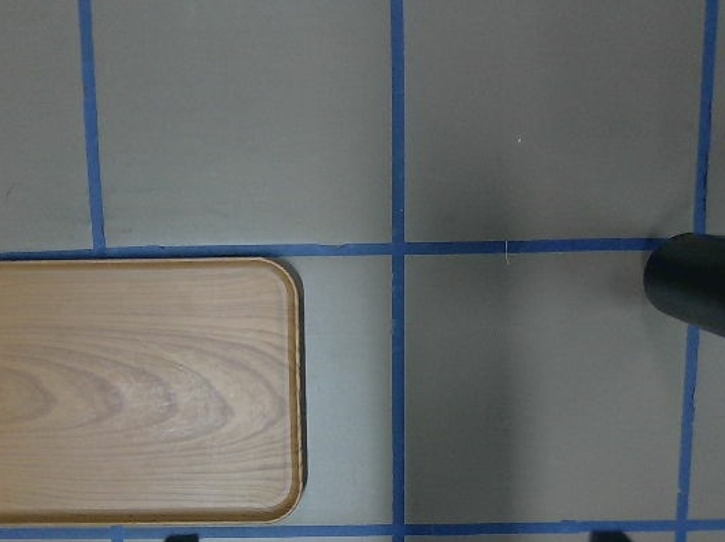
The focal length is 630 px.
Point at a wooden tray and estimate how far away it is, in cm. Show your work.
Location: (104, 392)
Edge pixels: (109, 262), (113, 522)
Span in the image = √((113 − 109)² + (522 − 262)²) = 260 px
Physical span ≈ 22.2 cm
Distance = focal length × physical span / span in the image = 630 × 22.2 / 260 = 53.8 cm
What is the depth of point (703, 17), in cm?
48.8
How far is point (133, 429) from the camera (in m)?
0.532
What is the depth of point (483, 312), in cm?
51.9
